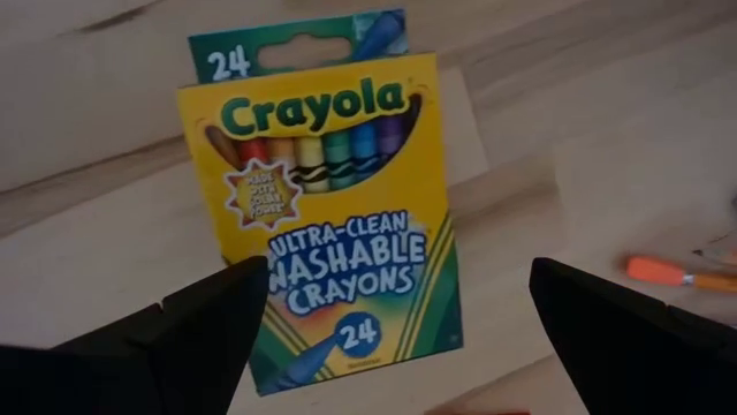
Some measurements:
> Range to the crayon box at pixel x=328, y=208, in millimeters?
104 millimeters
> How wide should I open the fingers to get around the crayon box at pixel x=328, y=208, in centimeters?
6.6 centimeters
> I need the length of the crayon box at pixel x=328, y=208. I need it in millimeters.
110 millimeters
